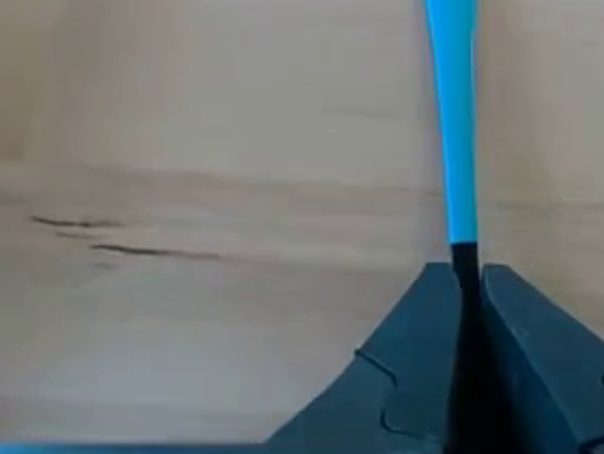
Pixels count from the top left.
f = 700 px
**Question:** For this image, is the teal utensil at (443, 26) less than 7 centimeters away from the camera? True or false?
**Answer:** False.

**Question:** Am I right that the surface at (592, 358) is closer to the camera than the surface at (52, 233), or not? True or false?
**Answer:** True.

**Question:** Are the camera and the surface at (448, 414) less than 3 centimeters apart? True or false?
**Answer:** False.

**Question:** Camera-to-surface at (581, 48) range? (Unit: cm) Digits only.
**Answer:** 11.0

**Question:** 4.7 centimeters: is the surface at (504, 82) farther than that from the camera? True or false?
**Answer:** True.

